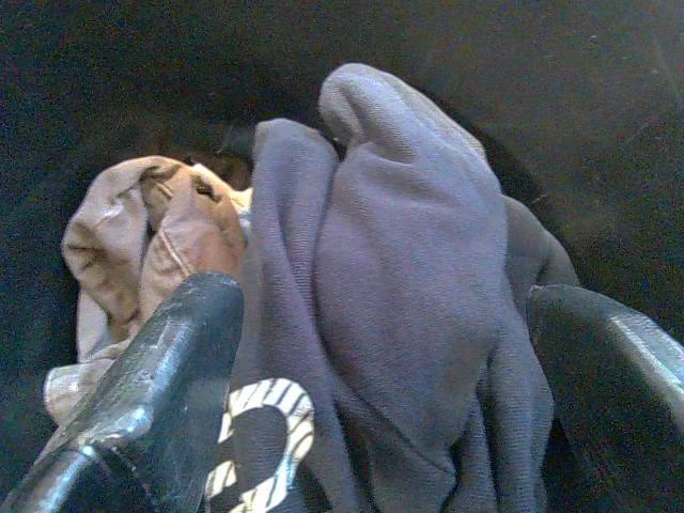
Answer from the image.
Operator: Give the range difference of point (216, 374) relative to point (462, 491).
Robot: Just about -1.1 inches.
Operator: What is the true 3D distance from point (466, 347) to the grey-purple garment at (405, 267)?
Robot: About 1.0 inches.
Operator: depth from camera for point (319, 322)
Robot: Somewhere near 4.6 inches.
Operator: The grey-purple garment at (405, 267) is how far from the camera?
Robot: Its depth is about 4.5 inches.
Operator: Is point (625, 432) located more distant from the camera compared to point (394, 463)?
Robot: No
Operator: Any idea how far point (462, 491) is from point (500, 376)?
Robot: About 1.2 inches apart.
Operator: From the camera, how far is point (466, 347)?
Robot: Around 4.2 inches.
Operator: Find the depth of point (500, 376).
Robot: Depth: 4.6 inches.
